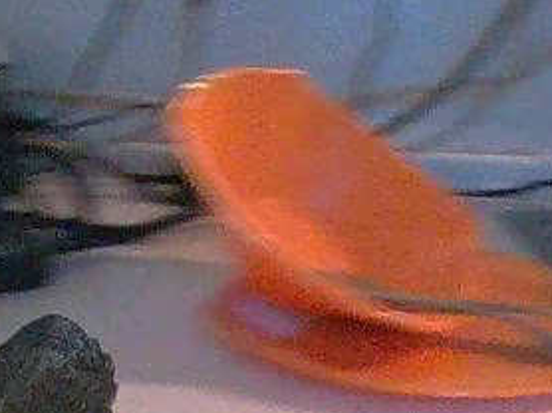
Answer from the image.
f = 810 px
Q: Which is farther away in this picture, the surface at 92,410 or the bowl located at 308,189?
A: bowl located at 308,189
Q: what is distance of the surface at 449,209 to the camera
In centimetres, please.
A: 49.0
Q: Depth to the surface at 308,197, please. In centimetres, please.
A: 49.1
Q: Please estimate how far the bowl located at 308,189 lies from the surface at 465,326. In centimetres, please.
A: 13.8
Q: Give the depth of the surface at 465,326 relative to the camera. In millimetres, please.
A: 399
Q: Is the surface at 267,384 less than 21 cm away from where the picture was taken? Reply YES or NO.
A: NO.
